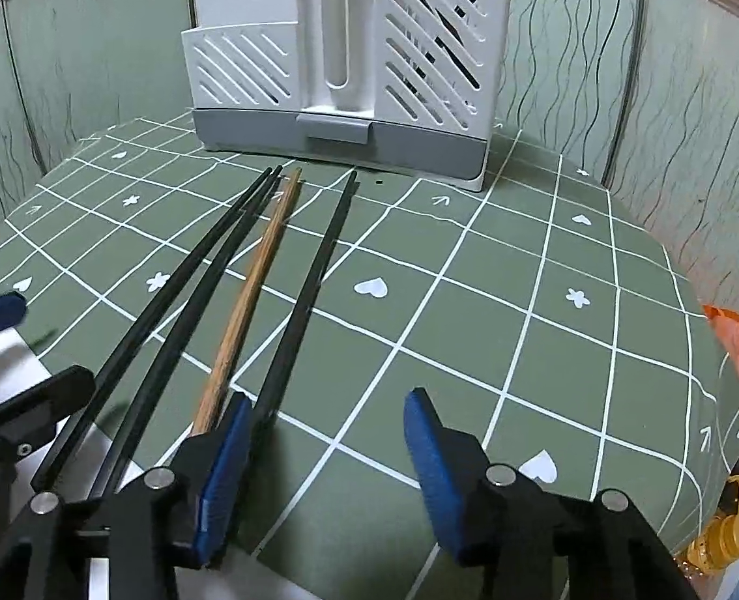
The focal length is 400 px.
> I want to know how far the spot at (401, 23) is from the spot at (159, 597). In cm, please. A rough figure will do.
27
> Compute the norm of the vector from the spot at (453, 61) to the spot at (561, 513). In cm, please. A rough figure will do.
24
> What's the straight distance from the spot at (536, 406) over to the spot at (592, 273) (cm)? A rough figure will do.
11
> please estimate depth for the spot at (592, 273)
In cm, please. A rough figure will do.
21
> The spot at (453, 61) is how far from the camera (cm)? A rough figure will do.
21
